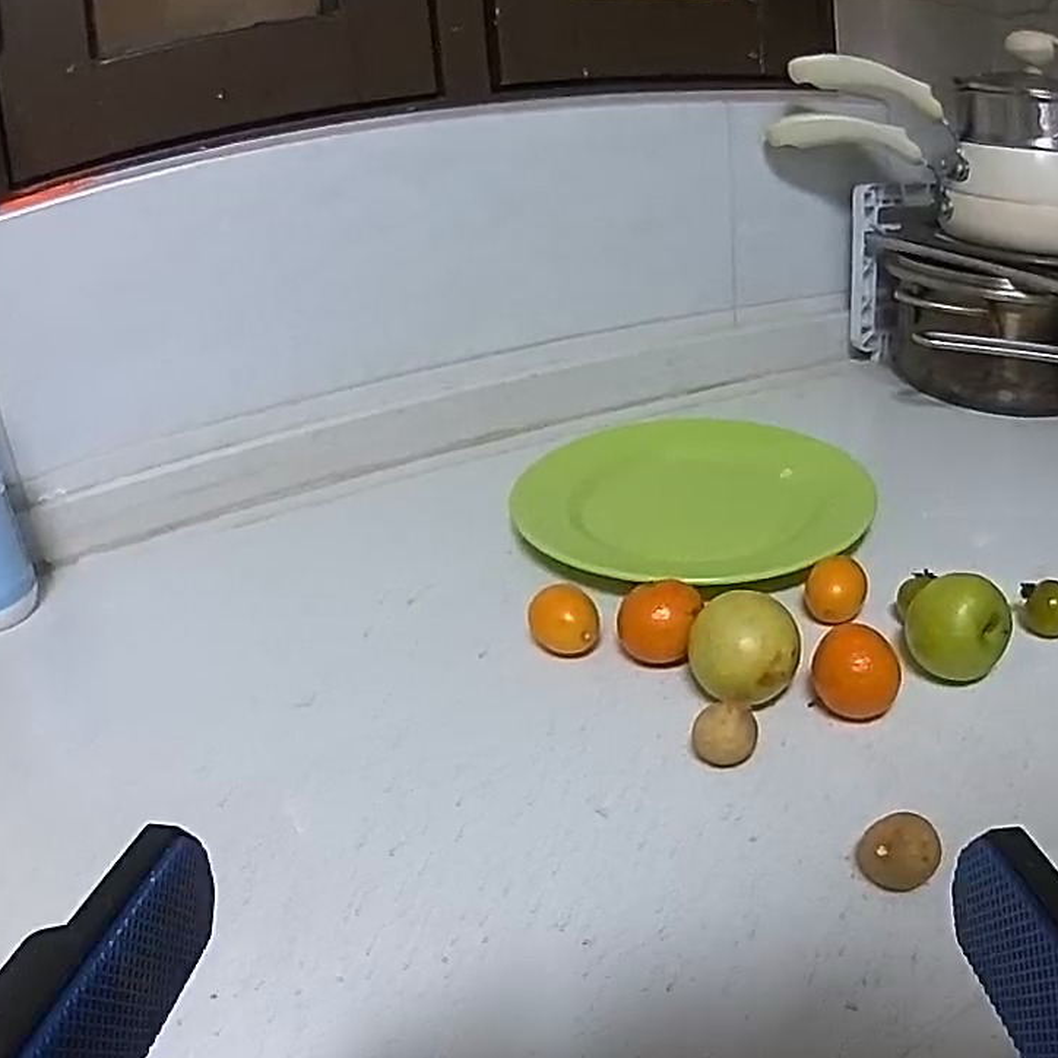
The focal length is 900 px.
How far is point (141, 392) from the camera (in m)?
0.564
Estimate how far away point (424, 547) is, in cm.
54.3
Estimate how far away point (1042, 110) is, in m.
0.572
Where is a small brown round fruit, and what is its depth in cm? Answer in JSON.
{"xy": [897, 854], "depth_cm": 28.7}
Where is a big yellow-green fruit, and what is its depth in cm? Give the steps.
Location: (743, 636)
Edges: (690, 637), (799, 657)
Size in the image = √((799 − 690)² + (657 − 637)²) = 111 px
True size ≈ 4.8 cm
Depth = focal length × true size / size in the image = 900 × 4.8 / 111 = 38.9 cm
